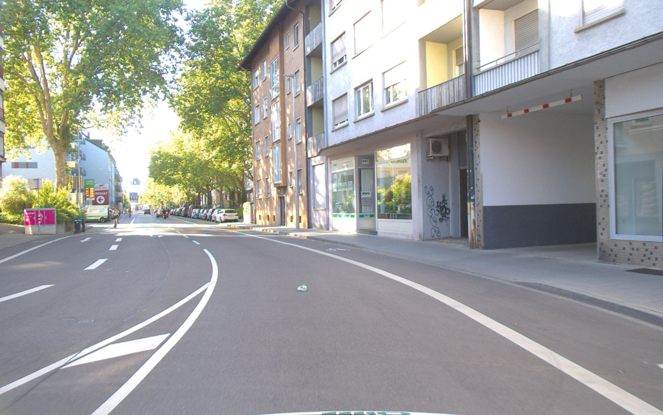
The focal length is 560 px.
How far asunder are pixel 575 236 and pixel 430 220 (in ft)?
15.5

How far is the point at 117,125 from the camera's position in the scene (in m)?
61.9

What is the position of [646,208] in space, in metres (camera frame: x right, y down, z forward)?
(6.69, 0.09, 12.04)

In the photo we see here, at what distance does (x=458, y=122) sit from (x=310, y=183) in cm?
1575

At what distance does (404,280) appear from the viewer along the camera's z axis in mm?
10591

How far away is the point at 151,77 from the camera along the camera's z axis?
4794 cm

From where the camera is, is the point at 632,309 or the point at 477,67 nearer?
the point at 632,309

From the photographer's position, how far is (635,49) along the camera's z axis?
1016cm

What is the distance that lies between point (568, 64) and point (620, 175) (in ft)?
8.19

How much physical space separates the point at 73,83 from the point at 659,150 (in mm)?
43974

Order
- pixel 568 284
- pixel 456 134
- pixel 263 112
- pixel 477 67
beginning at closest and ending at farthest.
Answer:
pixel 568 284 → pixel 477 67 → pixel 456 134 → pixel 263 112

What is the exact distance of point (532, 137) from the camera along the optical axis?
1679 cm

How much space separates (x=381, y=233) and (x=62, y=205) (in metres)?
30.0

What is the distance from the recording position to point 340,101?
27623 mm

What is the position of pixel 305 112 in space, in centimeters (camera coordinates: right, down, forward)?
(-179, -503, 3222)

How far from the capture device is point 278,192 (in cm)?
3919

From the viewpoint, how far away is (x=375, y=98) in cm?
2329

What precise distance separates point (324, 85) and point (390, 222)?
10.0 metres

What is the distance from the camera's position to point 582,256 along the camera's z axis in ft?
40.6

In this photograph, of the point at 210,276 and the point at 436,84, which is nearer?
the point at 210,276

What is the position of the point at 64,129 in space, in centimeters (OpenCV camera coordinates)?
(-2583, -678, 5289)

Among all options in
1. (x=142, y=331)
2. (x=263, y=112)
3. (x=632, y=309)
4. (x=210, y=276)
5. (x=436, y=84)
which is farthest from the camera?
(x=263, y=112)

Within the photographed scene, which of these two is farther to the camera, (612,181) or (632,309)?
(612,181)
